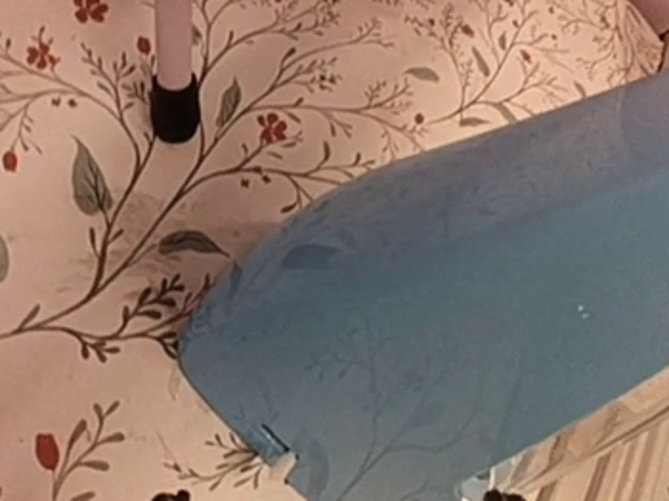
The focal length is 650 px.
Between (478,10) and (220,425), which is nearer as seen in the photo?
(220,425)

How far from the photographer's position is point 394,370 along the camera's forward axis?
158 millimetres

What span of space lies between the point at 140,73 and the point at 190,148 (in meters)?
0.039

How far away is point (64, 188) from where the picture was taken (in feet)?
0.714

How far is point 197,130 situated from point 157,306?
0.258 ft

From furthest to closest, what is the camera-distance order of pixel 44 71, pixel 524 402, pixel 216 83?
pixel 216 83
pixel 44 71
pixel 524 402

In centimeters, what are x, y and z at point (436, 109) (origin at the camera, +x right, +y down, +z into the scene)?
(5.6, -7.6, 34.8)

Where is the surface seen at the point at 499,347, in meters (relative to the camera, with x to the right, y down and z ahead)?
(0.036, 0.022, 0.140)

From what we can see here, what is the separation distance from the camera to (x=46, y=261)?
0.205m

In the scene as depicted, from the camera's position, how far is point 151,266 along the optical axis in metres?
0.225

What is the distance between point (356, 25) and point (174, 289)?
0.191 metres

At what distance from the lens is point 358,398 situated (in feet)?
0.558

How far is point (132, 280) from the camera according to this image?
21.9cm

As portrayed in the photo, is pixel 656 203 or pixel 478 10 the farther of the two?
pixel 478 10

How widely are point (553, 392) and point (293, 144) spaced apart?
176 millimetres

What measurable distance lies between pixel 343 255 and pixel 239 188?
0.114 m

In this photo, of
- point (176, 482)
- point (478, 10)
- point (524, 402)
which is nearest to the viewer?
point (524, 402)

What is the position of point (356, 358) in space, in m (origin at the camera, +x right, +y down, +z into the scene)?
(0.005, 0.027, 0.162)

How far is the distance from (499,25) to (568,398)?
0.352 metres

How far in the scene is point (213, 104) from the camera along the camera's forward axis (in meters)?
0.268

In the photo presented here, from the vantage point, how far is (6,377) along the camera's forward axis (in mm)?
184

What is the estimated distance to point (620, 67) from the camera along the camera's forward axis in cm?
51.9

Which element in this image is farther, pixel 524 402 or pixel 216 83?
pixel 216 83
